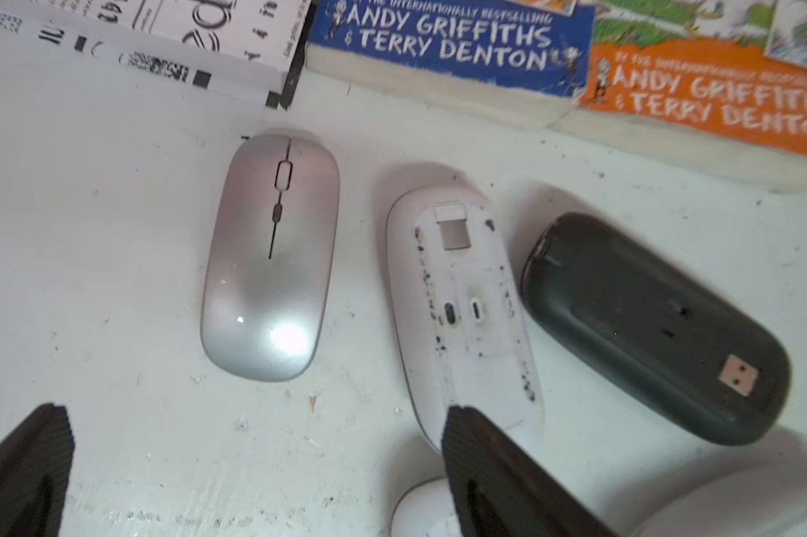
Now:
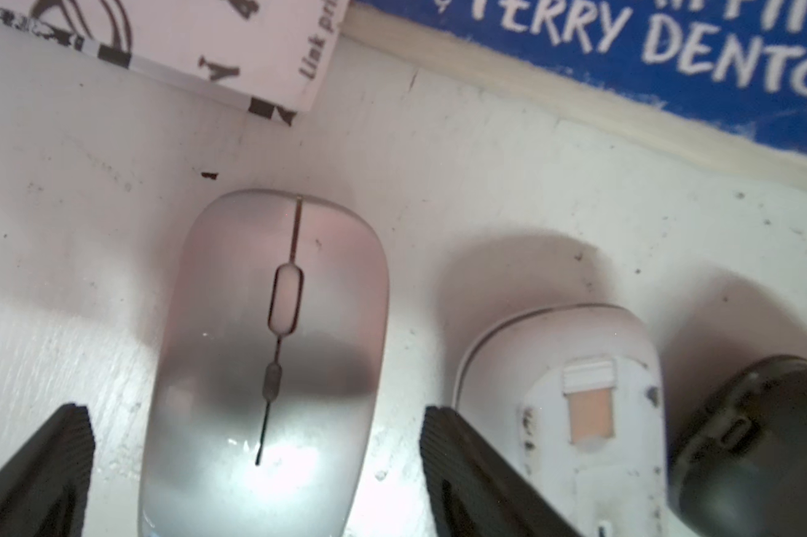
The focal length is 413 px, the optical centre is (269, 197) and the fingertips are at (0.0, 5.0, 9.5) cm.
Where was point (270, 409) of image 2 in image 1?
[276, 227]
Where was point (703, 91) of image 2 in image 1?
[469, 67]
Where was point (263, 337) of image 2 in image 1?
[272, 193]
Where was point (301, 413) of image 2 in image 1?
[293, 231]
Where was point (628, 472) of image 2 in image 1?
[484, 268]
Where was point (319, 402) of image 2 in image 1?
[303, 225]
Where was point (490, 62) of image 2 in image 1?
[373, 65]
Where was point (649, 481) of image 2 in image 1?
[498, 274]
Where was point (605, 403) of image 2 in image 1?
[462, 228]
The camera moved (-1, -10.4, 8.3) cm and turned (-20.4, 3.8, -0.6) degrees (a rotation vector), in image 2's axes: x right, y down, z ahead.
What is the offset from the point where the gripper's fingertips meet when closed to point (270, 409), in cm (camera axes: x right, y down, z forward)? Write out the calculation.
Same point in image 1: (276, 227)
Lens distortion: small
Without the rotation = (276, 227) rotated by (20.4, -3.8, 0.6) degrees = (249, 76)
Shift in y = 76 - 409 = -333 px
Pixels from centre = 76 - 197 = -121 px
Depth = (focal length · move down - pixels from centre · move ahead) / shift = (413 · (-10.4) - (-121) · 8.3) / (-333) = (-4295.2 - (-1004.3)) / (-333) = -3290.9 / (-333) = 9.9 cm
Right of the camera ≈ 0.0 cm
Down from the camera ≈ 4.8 cm
From the fingertips = (right, down, depth) - fingertips = (0.0, 4.8, 9.9) - (0.0, 5.0, 9.5) = (0.0, -0.2, 0.4) cm
If I closed now, would that point be between the fingertips? yes
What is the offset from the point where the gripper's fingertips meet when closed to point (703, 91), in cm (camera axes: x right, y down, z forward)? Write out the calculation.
Same point in image 1: (469, 67)
Lens distortion: small
Without the rotation = (469, 67) rotated by (20.4, -3.8, 0.6) degrees = (475, -113)
Shift in x = 475 - 703 = -228 px
Pixels from centre = 475 - 269 = 206 px
Depth = (focal length · move right - pixels from centre · move ahead) / shift = (413 · (-1) - 206 · 8.3) / (-228) = (-413 - 1709.8) / (-228) = -2122.8 / (-228) = 9.3 cm
Right of the camera ≈ 9.8 cm
Down from the camera ≈ -2.2 cm
From the fingertips = (right, down, depth) - fingertips = (9.8, -2.2, 9.3) - (0.0, 5.0, 9.5) = (9.8, -7.2, -0.2) cm
If I closed now, would that point be between the fingertips? no
